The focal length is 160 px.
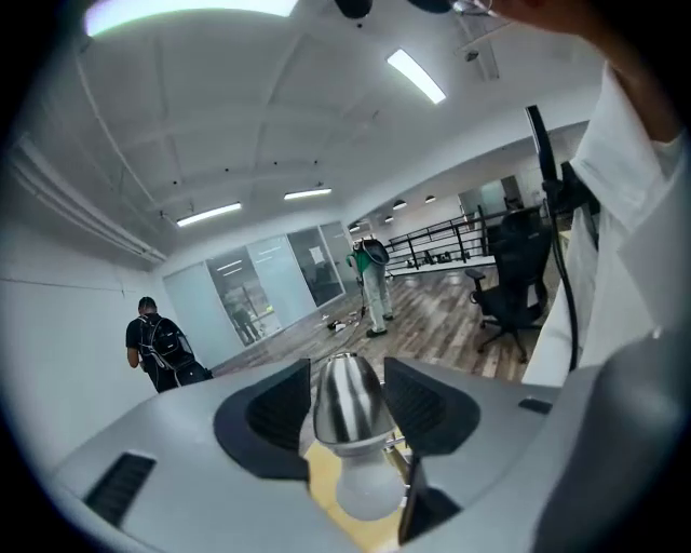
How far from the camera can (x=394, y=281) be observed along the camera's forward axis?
458.3cm

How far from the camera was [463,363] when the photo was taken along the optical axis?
124.2 centimetres

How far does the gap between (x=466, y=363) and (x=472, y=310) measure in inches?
37.74

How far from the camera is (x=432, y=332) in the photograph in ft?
6.18

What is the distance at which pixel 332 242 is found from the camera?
531.8 cm

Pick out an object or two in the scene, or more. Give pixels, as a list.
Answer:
- ceiling (270,97)

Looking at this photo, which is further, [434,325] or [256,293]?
[256,293]

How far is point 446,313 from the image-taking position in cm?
211.9

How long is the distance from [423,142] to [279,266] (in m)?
4.76

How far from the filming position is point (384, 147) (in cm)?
347.1

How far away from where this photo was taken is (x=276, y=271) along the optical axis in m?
4.27

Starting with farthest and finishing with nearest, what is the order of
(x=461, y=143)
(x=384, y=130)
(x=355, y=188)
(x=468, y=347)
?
1. (x=355, y=188)
2. (x=384, y=130)
3. (x=461, y=143)
4. (x=468, y=347)

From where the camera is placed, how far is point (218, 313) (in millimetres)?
3314

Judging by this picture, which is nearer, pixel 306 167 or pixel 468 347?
pixel 468 347

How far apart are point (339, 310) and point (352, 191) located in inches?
146.69

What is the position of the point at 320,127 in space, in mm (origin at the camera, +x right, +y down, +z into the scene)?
(-600, -3133, 2665)

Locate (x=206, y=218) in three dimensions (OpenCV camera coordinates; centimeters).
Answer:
(-364.8, -151.9, 326.6)

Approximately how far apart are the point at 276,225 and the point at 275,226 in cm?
4.8
